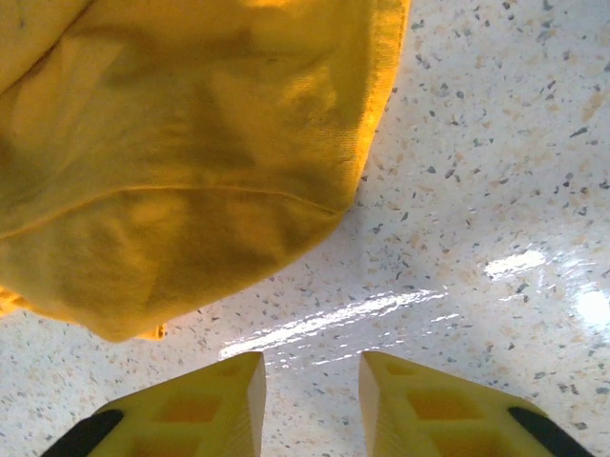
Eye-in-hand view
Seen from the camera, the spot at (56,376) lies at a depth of 0.19m.
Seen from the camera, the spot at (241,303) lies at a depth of 0.15m.
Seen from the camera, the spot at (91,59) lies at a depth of 0.13m.
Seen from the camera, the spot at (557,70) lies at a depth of 0.11m.
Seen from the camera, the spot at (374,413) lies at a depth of 0.08m.
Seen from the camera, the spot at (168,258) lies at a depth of 0.12m.
